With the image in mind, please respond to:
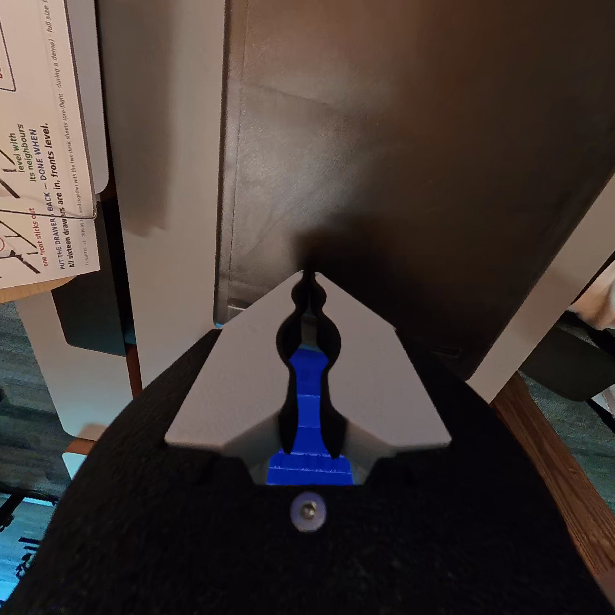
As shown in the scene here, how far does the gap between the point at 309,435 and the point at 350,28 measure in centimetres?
54.3

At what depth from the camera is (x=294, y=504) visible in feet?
0.17

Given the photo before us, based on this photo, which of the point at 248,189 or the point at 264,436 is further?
the point at 248,189

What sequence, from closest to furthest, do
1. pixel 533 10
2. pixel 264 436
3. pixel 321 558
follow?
pixel 321 558
pixel 264 436
pixel 533 10

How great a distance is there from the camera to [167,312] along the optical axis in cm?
44.4

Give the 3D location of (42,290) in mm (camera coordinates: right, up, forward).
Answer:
(-239, 15, 274)

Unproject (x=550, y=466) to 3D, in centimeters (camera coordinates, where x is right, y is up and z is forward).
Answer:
(63.3, -41.1, 77.1)

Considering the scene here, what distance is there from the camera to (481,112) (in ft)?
0.36

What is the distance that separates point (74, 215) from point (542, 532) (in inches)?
12.98

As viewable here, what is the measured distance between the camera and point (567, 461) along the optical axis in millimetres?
792

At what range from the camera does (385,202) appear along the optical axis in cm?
13.0

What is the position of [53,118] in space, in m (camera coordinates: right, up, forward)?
(-0.179, 0.134, 0.214)

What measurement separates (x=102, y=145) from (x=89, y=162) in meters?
0.11

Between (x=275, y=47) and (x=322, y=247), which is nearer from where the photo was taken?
(x=275, y=47)

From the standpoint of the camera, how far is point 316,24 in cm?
10.1

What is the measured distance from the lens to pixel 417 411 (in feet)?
0.23

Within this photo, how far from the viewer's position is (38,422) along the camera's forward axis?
1.89 metres

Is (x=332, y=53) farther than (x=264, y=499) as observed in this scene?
Yes

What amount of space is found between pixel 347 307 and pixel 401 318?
0.07 m

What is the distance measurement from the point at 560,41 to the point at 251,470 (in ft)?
0.53

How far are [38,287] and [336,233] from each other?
11.18 inches

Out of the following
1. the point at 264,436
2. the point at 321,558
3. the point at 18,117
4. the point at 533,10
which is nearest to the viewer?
the point at 321,558

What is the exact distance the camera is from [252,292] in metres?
0.16
